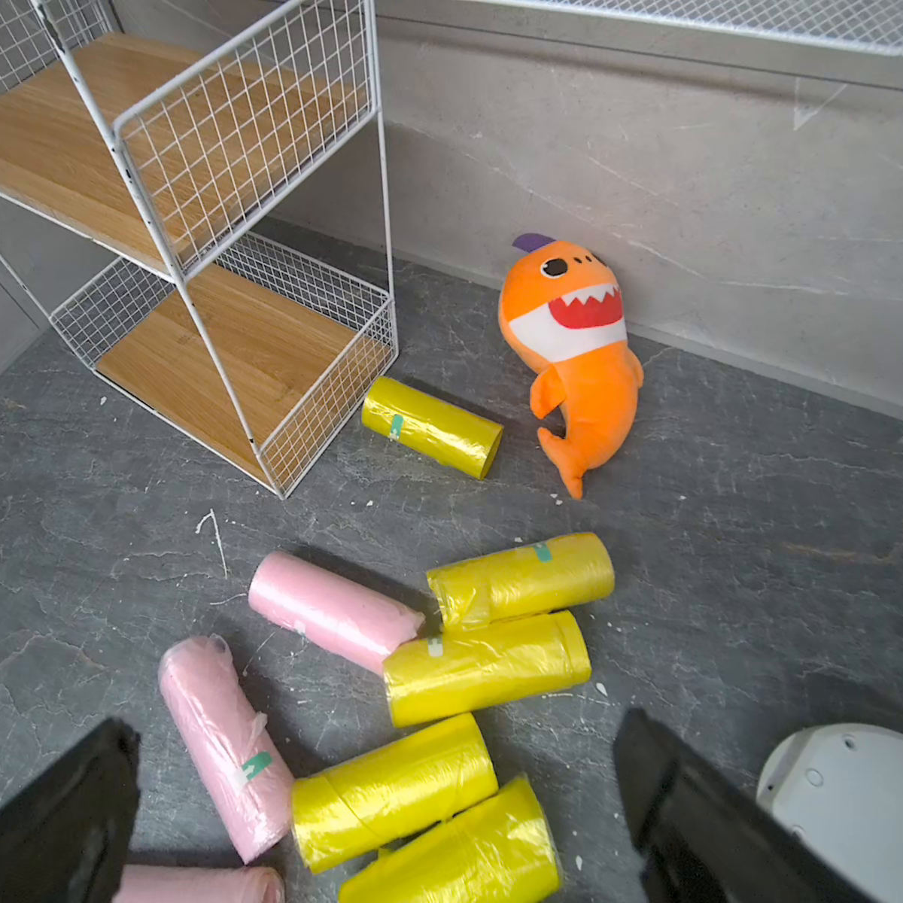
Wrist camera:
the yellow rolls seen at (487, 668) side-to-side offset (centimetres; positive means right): 6.6
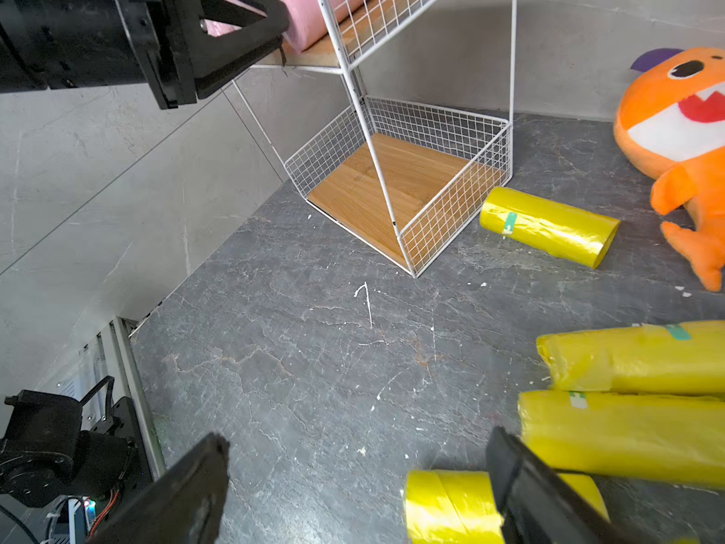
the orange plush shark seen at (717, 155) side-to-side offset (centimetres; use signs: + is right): 31.5
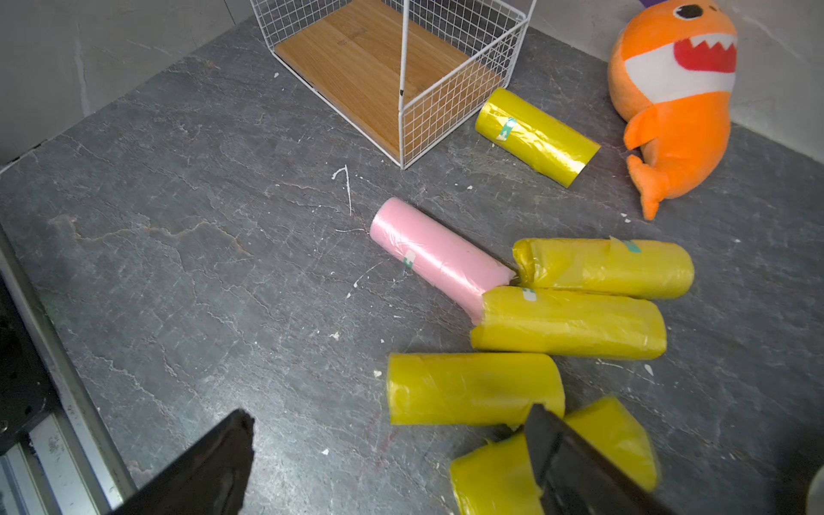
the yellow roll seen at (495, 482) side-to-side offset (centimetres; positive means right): 6.6
